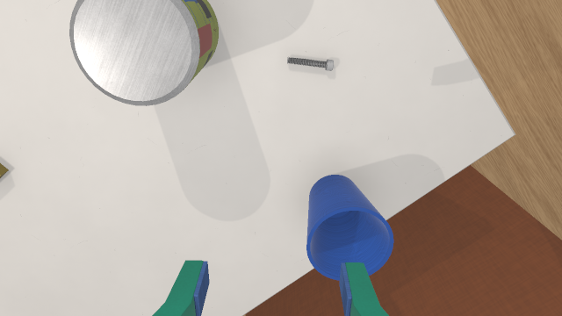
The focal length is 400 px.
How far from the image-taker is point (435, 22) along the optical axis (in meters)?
0.33

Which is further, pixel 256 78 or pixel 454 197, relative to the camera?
pixel 454 197

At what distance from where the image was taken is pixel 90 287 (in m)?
0.42

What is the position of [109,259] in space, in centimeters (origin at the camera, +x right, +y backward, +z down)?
(-17.7, -41.1, 10.5)

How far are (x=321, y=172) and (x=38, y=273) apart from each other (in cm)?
31.3

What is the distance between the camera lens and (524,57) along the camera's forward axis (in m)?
1.13

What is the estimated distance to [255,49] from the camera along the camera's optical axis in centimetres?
33.7

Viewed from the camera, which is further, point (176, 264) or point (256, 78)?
point (176, 264)

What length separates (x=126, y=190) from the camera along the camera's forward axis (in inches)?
15.02

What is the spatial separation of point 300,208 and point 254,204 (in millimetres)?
46

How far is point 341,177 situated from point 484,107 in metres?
0.14

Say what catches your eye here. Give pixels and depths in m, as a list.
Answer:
- can (142, 46): 0.227 m
- bolt (312, 62): 0.336 m
- cup (345, 228): 0.380 m

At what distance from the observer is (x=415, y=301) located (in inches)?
24.20

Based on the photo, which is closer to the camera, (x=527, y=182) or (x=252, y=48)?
(x=252, y=48)

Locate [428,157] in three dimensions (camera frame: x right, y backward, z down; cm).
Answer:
(14.1, -38.0, 0.0)

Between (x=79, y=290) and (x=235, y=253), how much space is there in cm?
17.3

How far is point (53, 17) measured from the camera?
32.2 centimetres

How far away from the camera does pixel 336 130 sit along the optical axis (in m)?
0.37
